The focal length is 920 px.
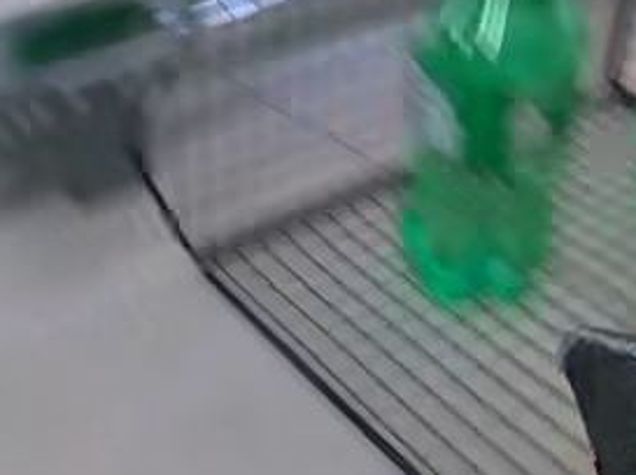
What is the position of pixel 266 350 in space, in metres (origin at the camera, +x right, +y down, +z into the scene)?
(-0.021, 0.045, 0.365)

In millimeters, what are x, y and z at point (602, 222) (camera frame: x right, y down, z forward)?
(123, -6, 429)

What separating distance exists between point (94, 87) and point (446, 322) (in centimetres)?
19.1

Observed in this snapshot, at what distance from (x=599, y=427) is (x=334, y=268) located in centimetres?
31.2

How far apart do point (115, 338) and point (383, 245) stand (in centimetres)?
12.9

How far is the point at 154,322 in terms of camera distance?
0.38m

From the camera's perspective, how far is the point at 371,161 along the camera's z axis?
0.48m

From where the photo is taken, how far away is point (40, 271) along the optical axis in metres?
0.41

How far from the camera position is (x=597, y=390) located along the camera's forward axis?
10.1 cm

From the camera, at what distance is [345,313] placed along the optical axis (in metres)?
0.39

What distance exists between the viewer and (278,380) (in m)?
0.35

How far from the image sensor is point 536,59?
332mm

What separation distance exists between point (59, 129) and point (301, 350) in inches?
6.19

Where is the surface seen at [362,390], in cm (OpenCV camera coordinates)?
(1.6, 5.7, 34.7)

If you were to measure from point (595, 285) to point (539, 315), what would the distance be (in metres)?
0.03

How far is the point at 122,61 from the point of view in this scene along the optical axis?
0.43 meters

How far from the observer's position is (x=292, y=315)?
385 millimetres

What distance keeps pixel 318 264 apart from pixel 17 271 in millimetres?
140
